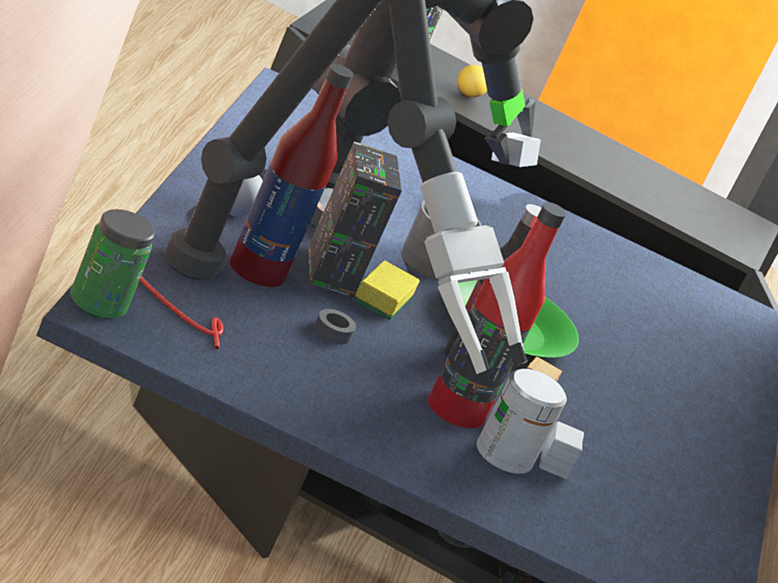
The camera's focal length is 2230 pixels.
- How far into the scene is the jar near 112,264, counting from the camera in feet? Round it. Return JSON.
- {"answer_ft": 9}
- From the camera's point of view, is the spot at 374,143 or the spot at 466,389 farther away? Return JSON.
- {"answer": "spot at 374,143"}
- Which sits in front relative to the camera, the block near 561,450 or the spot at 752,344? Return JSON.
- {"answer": "block near 561,450"}
